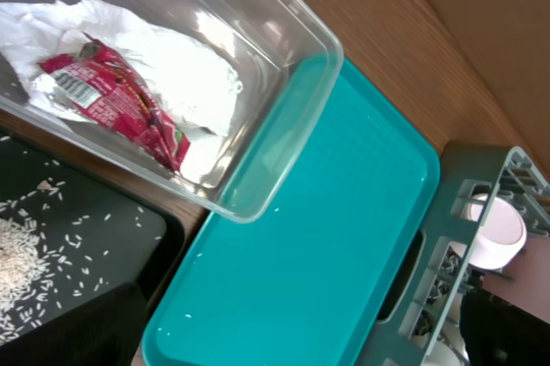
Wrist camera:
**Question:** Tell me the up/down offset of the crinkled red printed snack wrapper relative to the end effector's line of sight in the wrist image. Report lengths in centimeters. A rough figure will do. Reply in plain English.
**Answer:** It's 3 centimetres up.

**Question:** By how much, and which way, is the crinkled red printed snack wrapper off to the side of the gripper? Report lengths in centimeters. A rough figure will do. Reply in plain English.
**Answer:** Roughly 15 centimetres to the left for the crinkled red printed snack wrapper.

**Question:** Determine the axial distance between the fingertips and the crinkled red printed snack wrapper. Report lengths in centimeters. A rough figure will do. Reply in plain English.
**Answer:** I'd say 18 centimetres.

